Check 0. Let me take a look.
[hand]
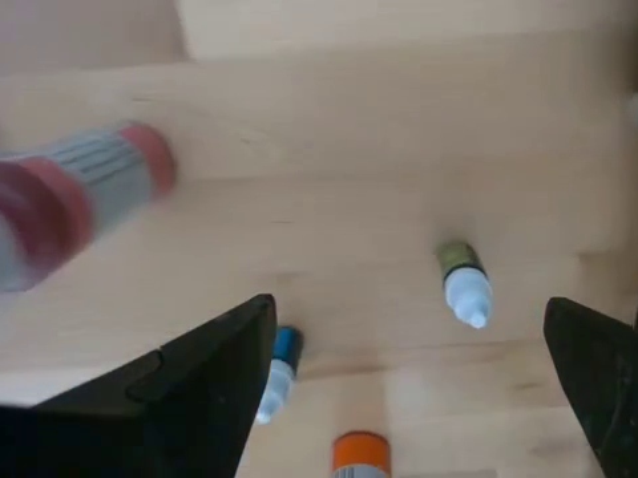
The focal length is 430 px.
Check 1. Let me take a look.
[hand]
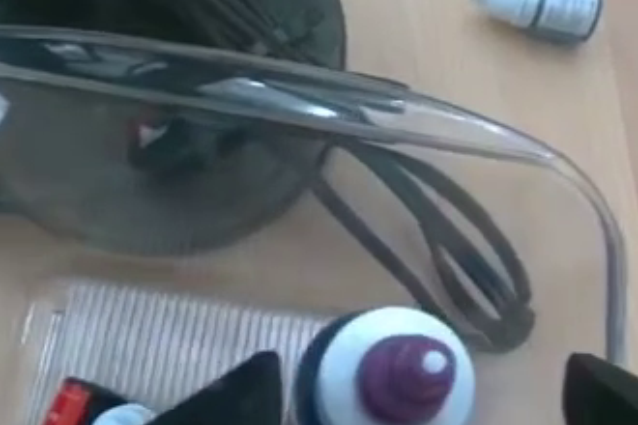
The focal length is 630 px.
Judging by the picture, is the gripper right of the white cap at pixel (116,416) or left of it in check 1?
right
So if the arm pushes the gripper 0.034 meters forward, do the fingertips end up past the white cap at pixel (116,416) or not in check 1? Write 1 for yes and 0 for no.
0
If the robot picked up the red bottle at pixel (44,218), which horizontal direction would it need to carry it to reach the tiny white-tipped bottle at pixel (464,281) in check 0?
right
